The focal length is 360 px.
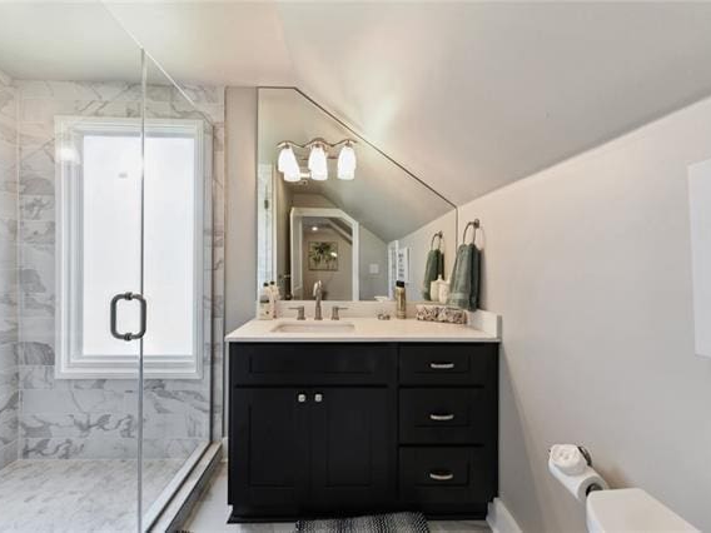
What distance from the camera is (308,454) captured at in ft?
5.40

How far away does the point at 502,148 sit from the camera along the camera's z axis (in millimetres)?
1378

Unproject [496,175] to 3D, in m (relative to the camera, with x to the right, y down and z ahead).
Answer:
(0.61, -0.39, 1.60)

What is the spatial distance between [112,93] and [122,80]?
10cm

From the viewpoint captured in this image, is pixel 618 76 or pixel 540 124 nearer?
pixel 618 76

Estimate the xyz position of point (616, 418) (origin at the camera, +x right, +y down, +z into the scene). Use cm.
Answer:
(71, 41, 101)

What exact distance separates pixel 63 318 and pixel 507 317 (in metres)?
2.44

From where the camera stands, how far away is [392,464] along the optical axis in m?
1.67

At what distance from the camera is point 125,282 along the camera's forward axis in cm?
210

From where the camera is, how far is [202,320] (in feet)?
7.46

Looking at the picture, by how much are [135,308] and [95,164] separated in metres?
0.90

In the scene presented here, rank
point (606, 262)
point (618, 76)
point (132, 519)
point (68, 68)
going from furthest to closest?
point (68, 68) → point (132, 519) → point (606, 262) → point (618, 76)

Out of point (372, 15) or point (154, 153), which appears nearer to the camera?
point (372, 15)

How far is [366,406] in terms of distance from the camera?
1.67m

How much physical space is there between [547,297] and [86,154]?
8.29 feet

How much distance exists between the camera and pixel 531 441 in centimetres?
143

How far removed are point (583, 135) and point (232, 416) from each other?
5.56ft

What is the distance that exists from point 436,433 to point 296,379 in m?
0.69

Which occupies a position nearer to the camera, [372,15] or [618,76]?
[618,76]

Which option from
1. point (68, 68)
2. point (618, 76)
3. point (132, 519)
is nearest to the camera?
point (618, 76)

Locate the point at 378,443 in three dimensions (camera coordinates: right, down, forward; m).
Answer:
(0.10, 0.81, 1.66)

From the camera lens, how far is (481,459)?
1.69 metres

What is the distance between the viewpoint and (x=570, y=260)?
1197mm
